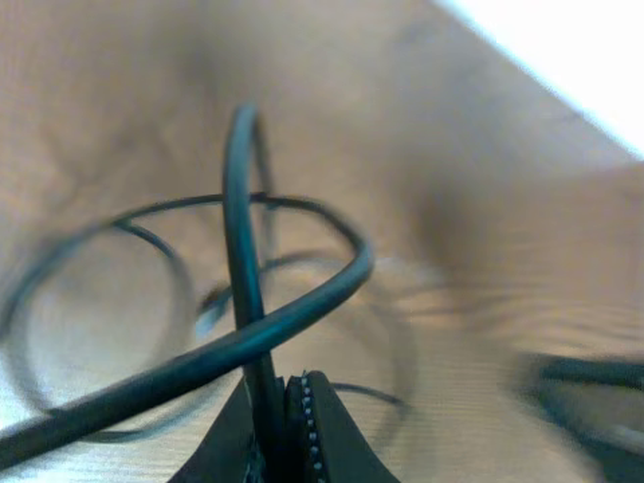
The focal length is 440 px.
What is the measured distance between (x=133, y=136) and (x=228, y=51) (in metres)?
0.104

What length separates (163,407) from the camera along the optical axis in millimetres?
279

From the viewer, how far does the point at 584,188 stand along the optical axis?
632 mm

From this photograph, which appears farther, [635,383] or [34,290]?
[34,290]

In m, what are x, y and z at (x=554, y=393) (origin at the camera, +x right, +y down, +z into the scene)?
(0.099, 0.066, 0.195)

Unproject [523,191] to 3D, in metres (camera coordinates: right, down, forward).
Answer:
(0.240, -0.060, 0.544)

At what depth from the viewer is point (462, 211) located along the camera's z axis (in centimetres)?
47.2

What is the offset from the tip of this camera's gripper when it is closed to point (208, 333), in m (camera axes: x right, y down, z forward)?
(-0.071, 0.031, 0.206)

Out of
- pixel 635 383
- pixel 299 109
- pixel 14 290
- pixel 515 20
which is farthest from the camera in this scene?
pixel 515 20

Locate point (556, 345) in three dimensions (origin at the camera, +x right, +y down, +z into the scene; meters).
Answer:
(0.284, 0.127, 0.555)

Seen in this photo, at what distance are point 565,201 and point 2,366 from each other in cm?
63.1

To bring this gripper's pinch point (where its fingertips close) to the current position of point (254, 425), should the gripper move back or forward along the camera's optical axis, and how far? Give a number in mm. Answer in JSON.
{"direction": "back", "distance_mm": 23}

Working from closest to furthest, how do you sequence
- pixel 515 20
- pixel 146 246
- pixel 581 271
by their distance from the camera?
1. pixel 146 246
2. pixel 515 20
3. pixel 581 271

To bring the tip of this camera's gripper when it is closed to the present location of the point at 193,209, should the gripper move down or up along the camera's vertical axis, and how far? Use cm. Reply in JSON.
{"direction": "up", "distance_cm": 5.6}

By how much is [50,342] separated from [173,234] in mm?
100

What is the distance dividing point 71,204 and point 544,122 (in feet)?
1.843

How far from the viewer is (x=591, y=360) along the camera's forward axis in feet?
0.636

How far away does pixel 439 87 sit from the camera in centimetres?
46.8

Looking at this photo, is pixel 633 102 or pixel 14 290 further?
pixel 633 102

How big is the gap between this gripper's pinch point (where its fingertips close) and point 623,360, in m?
0.158

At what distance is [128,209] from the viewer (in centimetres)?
27.5

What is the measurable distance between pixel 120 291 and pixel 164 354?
51 mm

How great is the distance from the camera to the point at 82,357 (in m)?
0.253

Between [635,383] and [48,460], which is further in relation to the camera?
[48,460]

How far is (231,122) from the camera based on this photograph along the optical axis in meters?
0.324

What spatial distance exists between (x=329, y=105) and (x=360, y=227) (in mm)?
110

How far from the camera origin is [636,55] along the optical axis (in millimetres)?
526
